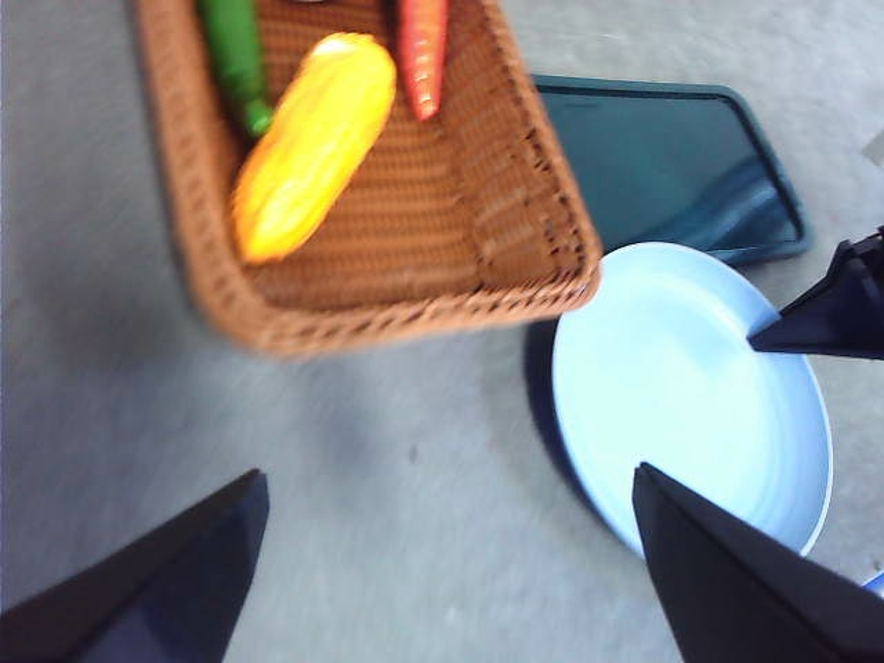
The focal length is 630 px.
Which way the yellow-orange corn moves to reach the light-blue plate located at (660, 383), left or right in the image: right.
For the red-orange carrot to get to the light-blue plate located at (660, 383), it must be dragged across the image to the right.
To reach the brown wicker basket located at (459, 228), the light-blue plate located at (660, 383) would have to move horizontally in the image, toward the left.
